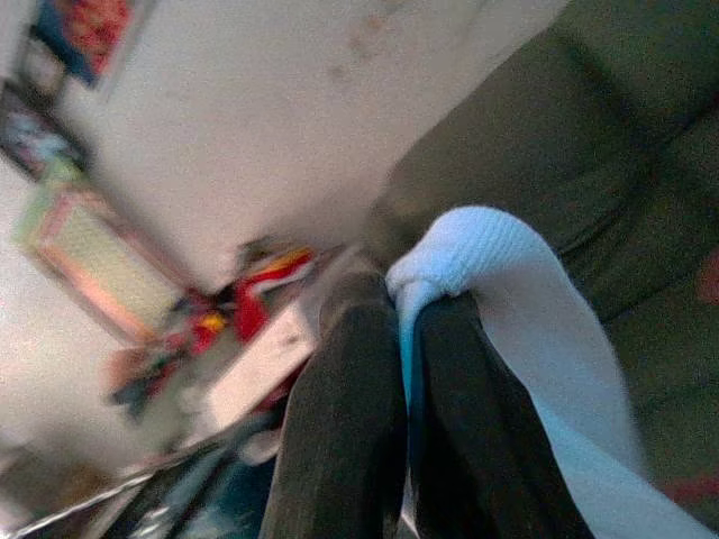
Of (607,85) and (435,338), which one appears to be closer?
(435,338)

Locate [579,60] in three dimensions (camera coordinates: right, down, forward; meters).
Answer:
(0.397, -0.391, 0.860)

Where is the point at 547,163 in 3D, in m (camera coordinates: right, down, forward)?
(0.351, -0.204, 0.892)

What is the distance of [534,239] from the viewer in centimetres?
9.5

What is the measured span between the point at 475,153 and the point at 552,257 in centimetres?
89.1

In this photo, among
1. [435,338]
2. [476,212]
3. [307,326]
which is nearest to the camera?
[435,338]

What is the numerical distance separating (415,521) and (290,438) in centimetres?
2.4

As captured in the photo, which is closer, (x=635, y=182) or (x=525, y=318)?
(x=525, y=318)

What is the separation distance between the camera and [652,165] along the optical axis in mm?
871

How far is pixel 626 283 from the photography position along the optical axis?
2.837ft

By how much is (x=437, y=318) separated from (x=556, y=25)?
0.975m

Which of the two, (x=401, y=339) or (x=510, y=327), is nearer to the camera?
(x=401, y=339)

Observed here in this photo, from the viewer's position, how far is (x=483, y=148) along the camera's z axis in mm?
933

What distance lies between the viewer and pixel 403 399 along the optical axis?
0.065 meters

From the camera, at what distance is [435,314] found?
74mm

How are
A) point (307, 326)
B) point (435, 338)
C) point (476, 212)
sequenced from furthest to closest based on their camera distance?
point (307, 326), point (476, 212), point (435, 338)

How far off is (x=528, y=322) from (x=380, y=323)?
48mm

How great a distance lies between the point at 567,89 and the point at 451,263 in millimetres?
943

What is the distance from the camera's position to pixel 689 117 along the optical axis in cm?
83.7

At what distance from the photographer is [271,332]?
0.868 metres

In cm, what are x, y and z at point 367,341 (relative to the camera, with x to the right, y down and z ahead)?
(0.0, 1.1, 6.8)

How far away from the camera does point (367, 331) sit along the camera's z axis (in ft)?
0.230
